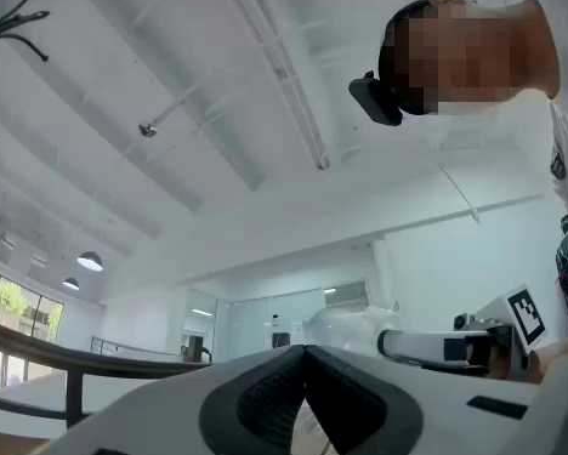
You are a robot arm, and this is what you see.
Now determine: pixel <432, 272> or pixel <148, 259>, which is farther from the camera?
Pixel <148, 259>

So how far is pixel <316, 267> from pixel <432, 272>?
10.2 ft

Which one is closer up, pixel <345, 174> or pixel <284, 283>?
Pixel <345, 174>

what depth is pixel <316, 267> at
15.0 ft

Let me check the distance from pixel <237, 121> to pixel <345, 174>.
6.1 ft

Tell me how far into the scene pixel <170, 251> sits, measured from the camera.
13.1 ft

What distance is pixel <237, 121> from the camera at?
9.0 ft

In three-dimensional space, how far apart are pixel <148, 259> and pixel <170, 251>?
3.7 ft

